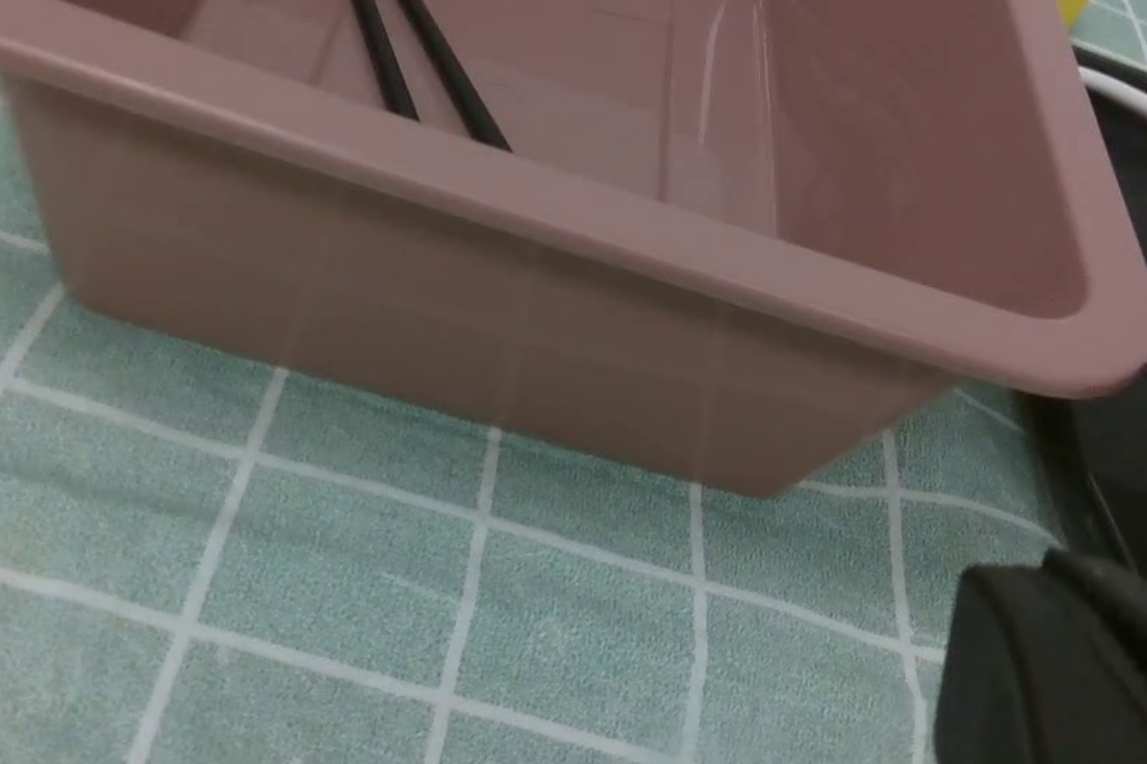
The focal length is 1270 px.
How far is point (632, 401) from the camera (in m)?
0.27
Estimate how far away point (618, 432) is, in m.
0.28
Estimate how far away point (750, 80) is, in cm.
43.0
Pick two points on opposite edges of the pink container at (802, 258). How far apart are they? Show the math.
Actual size ≈ 21.3 cm
Opposite edges: (26, 157), (1106, 157)
Size in the image = 1106 − 26 = 1080 px
